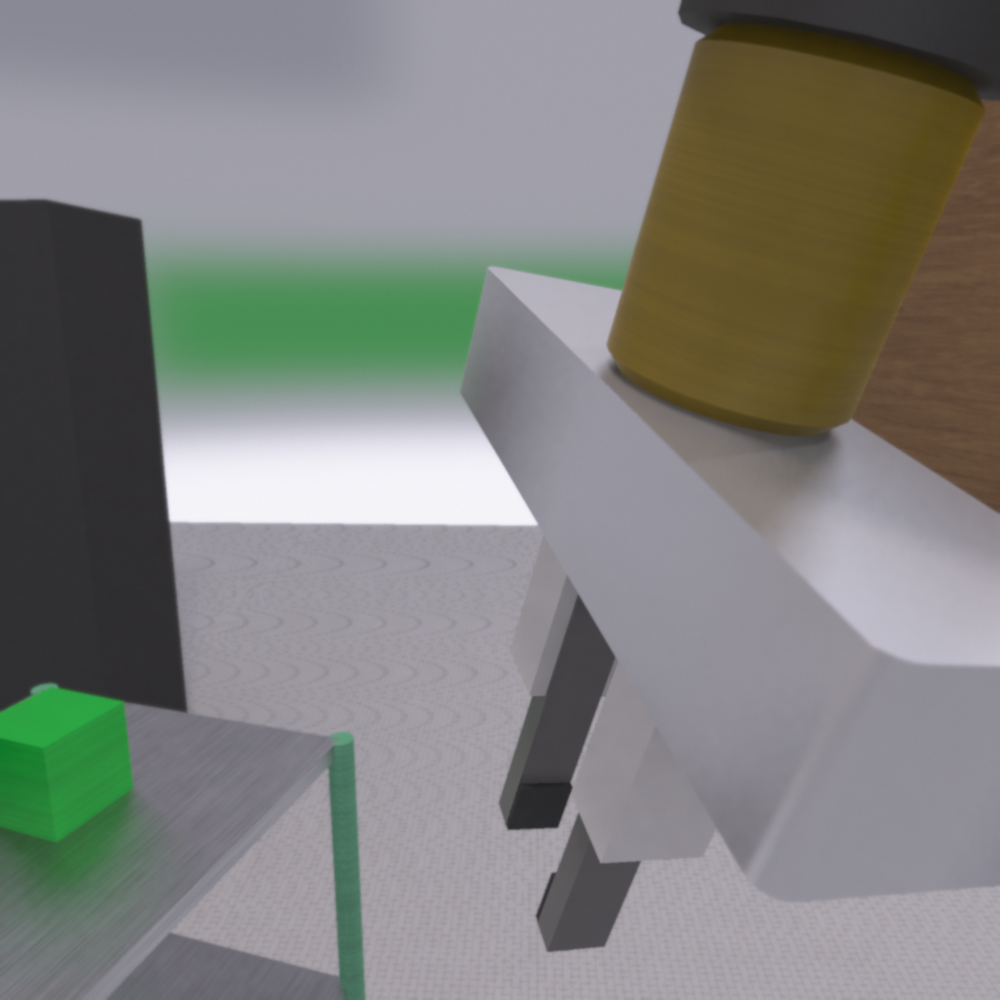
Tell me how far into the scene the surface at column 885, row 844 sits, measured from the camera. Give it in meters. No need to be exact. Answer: 0.09
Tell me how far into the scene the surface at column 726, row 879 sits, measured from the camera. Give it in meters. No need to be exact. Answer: 1.79
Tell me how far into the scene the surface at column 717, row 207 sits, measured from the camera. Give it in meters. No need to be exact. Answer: 0.13
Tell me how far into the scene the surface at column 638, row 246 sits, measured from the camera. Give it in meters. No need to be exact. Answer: 0.14
